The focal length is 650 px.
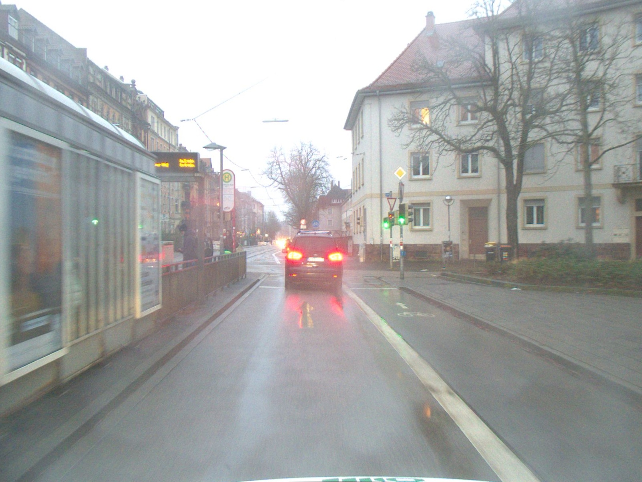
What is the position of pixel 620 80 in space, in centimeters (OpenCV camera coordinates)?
(278, -142, 593)

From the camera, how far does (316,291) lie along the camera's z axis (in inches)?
776

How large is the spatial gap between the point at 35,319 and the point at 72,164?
1.73 m

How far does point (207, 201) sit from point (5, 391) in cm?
990

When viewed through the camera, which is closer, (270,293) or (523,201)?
(270,293)

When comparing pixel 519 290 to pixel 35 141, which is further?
pixel 519 290

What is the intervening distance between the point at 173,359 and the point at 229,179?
14.2 metres

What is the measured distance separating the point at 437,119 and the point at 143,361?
34.1 meters

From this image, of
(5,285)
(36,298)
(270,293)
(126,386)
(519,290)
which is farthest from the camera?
(270,293)

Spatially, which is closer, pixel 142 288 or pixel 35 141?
pixel 35 141

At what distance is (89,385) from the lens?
631 cm

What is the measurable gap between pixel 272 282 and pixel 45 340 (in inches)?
718

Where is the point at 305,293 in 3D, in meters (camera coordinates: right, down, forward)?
(-0.46, 1.46, 19.26)

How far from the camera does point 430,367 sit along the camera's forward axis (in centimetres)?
773

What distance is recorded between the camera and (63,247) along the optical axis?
5.91 meters

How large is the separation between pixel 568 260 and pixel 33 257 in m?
16.1

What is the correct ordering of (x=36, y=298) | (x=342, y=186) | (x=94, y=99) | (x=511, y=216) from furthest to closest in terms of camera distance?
(x=94, y=99)
(x=511, y=216)
(x=342, y=186)
(x=36, y=298)

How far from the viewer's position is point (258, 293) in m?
18.7

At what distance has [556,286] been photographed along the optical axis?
16.5 meters

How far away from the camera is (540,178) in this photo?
36.6 m

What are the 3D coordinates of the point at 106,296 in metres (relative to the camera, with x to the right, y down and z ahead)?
(-2.39, 0.59, 7.28)

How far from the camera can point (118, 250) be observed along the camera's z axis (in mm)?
7913

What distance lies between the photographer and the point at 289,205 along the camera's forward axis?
68341 millimetres
